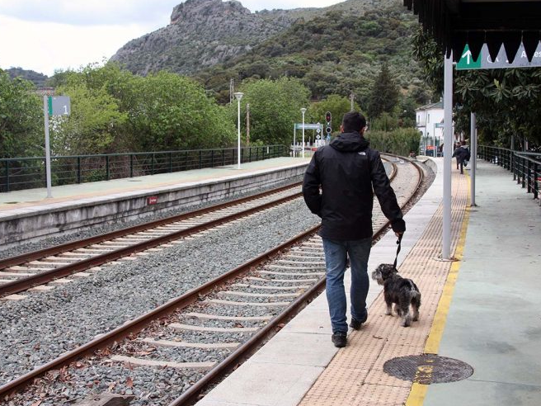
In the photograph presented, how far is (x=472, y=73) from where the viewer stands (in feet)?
46.4

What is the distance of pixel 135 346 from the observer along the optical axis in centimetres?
680

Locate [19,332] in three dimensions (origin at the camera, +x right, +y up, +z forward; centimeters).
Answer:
(-273, -141, 736)

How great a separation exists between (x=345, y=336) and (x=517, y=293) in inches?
115

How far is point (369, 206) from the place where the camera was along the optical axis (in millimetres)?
5723

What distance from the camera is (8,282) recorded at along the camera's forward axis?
9479 millimetres

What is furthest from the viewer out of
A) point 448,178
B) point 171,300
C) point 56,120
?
point 56,120

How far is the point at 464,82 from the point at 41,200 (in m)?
10.6

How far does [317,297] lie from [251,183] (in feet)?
63.3

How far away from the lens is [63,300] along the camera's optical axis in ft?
28.9

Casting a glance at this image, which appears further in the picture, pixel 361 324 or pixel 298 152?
pixel 298 152

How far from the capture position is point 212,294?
8937mm

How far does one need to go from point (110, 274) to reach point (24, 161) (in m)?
13.2

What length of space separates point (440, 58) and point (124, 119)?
1911cm

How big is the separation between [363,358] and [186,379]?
1527 mm

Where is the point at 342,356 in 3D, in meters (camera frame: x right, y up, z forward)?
(0.60, -1.28, 5.58)

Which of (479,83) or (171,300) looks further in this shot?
(479,83)

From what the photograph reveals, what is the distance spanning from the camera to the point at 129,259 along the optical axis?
37.7 ft

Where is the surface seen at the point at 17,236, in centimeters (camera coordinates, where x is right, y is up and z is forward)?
(-515, -68, 1378)

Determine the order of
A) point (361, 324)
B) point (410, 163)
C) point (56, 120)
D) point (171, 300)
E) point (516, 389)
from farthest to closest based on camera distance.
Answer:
1. point (410, 163)
2. point (56, 120)
3. point (171, 300)
4. point (361, 324)
5. point (516, 389)

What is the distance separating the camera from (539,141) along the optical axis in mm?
17321

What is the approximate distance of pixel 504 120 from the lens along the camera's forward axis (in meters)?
20.3

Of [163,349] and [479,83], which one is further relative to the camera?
[479,83]
